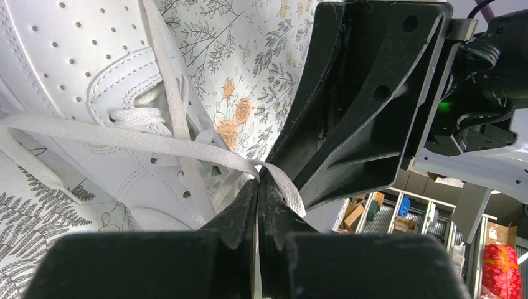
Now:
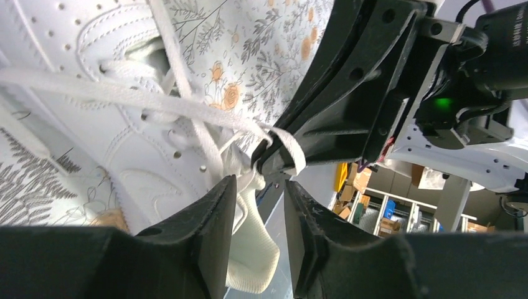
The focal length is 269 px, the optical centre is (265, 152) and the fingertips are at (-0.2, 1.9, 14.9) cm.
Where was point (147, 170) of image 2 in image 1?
[158, 209]
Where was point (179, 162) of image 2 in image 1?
[189, 201]
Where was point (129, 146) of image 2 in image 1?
[140, 186]
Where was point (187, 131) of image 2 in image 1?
[196, 173]
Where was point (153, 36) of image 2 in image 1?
[161, 79]
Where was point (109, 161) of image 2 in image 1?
[122, 197]
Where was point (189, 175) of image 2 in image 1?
[198, 213]
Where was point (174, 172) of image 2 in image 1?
[184, 211]
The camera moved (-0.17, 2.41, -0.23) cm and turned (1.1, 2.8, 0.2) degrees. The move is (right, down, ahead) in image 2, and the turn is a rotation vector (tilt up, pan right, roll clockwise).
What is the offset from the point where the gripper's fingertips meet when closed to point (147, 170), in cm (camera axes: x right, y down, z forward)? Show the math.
In image 1: (158, 209)
Lens distortion: small
Without the rotation = (158, 209) rotated by (-1.1, -2.8, -0.2) degrees = (142, 216)
Parallax in y = 216 - 170 = 46 px
Pixels from centre = 216 - 152 = 64 px
Depth = (focal length * move down - pixels from centre * move ahead) / parallax = (269 * 2.41 - 64 * (-0.23)) / 46 = (648.29 - (-14.72)) / 46 = 663.01 / 46 = 14.4 cm
Right of the camera = (x - centre x) * depth / focal length = (147 - 265) * 14.4 / 269 = -6.3 cm
Down from the camera = (y - centre y) * depth / focal length = (170 - 152) * 14.4 / 269 = 1.0 cm
From the fingertips = (right, down, depth) - fingertips = (-6.3, 1.0, 14.4) - (-0.2, 1.9, 14.9) = (-6.1, -0.9, -0.5) cm
Between the fingers? no
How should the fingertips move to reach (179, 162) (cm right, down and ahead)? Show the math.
In image 1: (189, 201)
Lens distortion: small
Without the rotation = (189, 201) rotated by (-1.1, -2.8, -0.2) degrees = (174, 207)
Parallax in y = 207 - 162 = 45 px
Pixels from centre = 207 - 152 = 55 px
Depth = (focal length * move down - pixels from centre * move ahead) / parallax = (269 * 2.41 - 55 * (-0.23)) / 45 = (648.29 - (-12.65)) / 45 = 660.94 / 45 = 14.7 cm
Right of the camera = (x - centre x) * depth / focal length = (179 - 265) * 14.7 / 269 = -4.7 cm
Down from the camera = (y - centre y) * depth / focal length = (162 - 152) * 14.7 / 269 = 0.5 cm
From the fingertips = (right, down, depth) - fingertips = (-4.7, 0.5, 14.7) - (-0.2, 1.9, 14.9) = (-4.5, -1.4, -0.2) cm
Between the fingers? maybe
